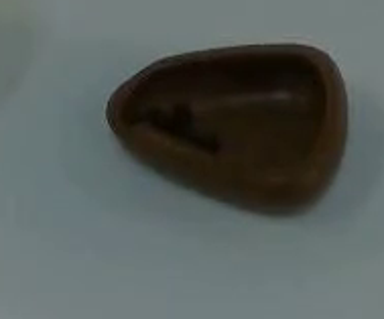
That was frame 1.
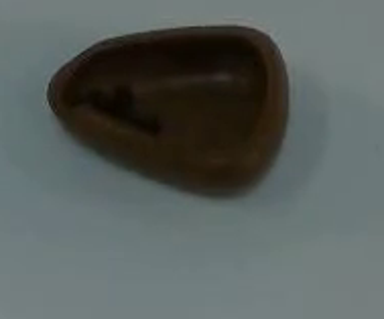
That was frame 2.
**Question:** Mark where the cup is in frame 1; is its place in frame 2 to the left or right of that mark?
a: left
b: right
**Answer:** a

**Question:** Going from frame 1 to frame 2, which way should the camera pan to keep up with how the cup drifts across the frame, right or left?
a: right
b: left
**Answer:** b

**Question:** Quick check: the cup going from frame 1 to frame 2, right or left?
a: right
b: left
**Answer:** b

